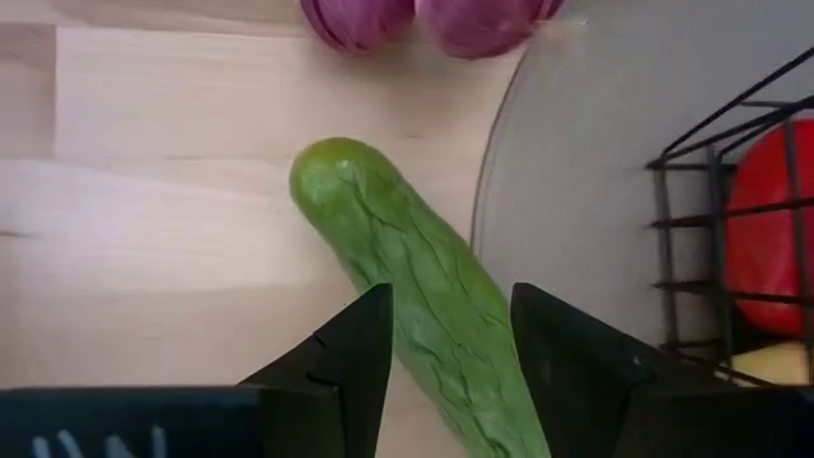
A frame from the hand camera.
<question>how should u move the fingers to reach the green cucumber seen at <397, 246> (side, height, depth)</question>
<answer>left: 1.4 cm, then up: 0.8 cm, then forward: 2.1 cm</answer>
